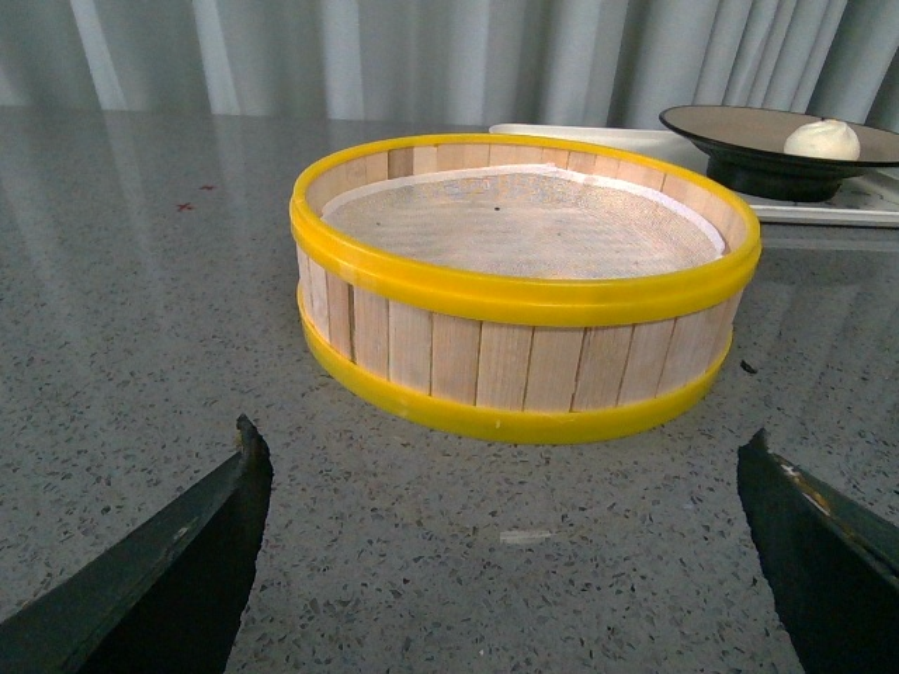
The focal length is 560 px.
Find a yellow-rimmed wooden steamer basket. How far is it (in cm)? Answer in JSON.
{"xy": [492, 357], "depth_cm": 19.4}
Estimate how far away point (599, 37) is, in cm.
65.1
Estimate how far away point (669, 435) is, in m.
0.221
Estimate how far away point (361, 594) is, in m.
0.157
